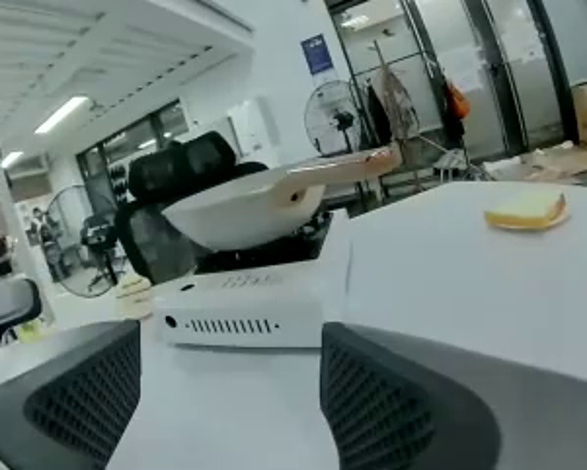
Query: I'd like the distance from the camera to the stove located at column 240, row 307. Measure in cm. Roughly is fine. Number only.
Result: 37
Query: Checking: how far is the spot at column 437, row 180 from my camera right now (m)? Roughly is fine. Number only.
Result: 3.50
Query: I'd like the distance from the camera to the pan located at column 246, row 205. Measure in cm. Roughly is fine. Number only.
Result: 39
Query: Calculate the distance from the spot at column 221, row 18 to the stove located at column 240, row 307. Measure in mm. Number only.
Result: 3344
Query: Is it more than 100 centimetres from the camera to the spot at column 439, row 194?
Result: No
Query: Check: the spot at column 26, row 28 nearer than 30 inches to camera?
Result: No
